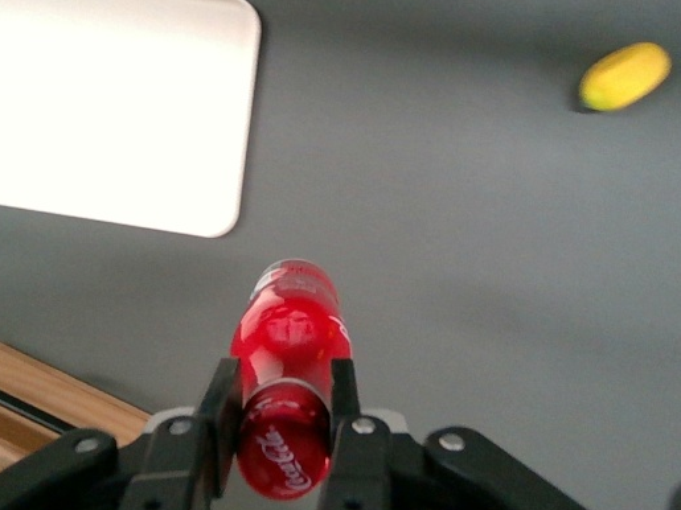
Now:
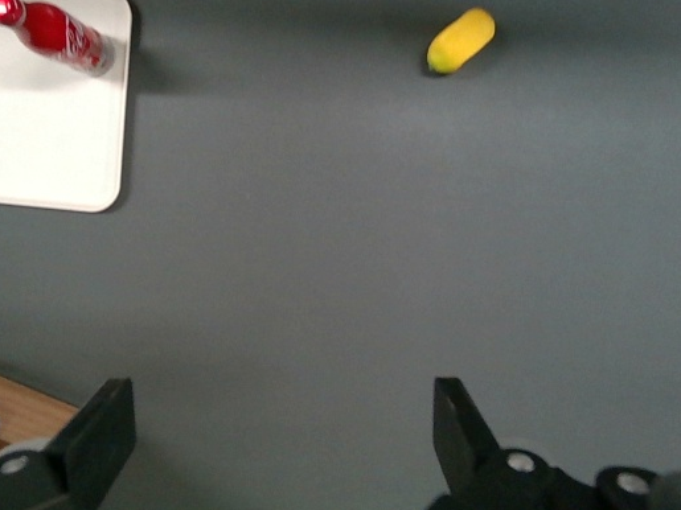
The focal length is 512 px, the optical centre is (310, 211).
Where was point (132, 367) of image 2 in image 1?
hidden
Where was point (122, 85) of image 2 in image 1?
[246, 102]
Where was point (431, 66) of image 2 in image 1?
[585, 102]
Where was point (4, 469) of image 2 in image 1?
on the gripper
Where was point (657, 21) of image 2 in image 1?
out of view
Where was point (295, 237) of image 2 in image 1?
[417, 273]
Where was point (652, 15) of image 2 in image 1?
out of view
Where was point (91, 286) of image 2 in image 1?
[200, 308]
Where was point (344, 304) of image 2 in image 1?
[462, 344]
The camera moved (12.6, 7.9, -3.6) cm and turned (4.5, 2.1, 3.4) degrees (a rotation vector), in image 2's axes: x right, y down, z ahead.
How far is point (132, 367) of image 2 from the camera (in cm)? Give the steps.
Same point in image 1: hidden, so can't triangulate
Depth ≈ 63.2 cm
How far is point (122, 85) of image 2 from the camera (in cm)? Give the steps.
Same point in image 1: (246, 102)
Lens distortion: small
Corrected for the turn = (246, 102) rotated by (-4.5, -2.1, -3.4) degrees = (223, 147)
Parallax in x = 223 - 122 = 101 px
Pixels from centre = 223 - 310 = -87 px
Depth = (focal length · move right - pixels from centre · move ahead) / parallax = (512 · 12.6 - (-87) · (-3.6)) / 101 = (6451.2 - 313.2) / 101 = 6138 / 101 = 60.8 cm
